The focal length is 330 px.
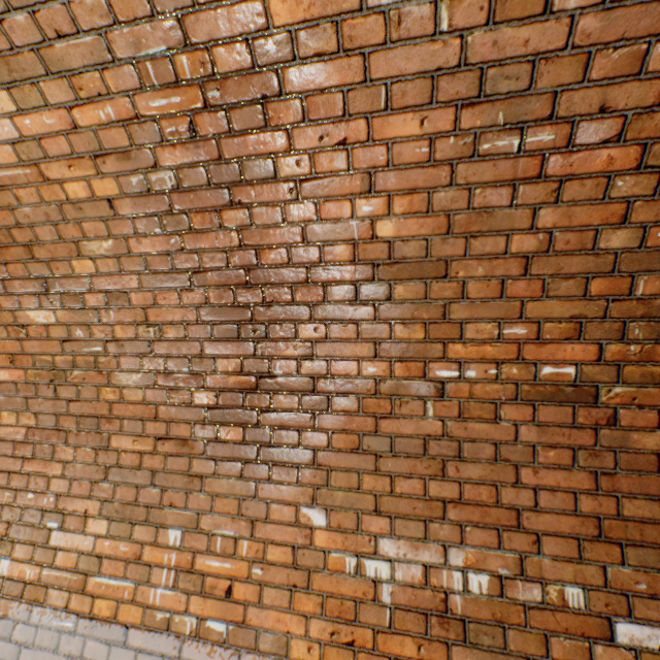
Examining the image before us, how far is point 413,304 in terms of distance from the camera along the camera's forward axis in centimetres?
150

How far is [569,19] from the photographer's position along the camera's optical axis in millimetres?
991

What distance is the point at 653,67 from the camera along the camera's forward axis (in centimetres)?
102

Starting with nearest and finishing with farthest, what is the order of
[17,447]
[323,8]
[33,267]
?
[323,8] < [33,267] < [17,447]

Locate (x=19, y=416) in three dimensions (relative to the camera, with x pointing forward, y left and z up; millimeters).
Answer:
(2105, 1984, -549)

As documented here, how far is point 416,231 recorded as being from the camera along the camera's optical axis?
1396mm

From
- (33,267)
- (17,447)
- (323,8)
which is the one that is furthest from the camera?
(17,447)

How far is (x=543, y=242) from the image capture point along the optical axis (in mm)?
1318

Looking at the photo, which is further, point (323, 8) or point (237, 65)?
point (237, 65)

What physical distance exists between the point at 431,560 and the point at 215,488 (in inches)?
44.6

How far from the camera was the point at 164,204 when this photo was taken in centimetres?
156

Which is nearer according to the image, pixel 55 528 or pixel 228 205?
pixel 228 205

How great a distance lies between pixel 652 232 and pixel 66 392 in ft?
9.92

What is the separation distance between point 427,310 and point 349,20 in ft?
3.55

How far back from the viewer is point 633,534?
137 centimetres

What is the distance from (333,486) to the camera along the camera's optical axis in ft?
5.40

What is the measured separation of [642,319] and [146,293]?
230 centimetres

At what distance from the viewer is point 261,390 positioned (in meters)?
1.75

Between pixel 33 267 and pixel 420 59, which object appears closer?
pixel 420 59

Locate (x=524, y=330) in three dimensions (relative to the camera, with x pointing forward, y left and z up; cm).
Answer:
(143, -84, 0)

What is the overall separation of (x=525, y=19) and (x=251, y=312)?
1.48 metres

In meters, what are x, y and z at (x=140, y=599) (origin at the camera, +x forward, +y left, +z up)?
(1.72, 0.99, -1.40)

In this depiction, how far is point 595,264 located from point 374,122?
1029 mm
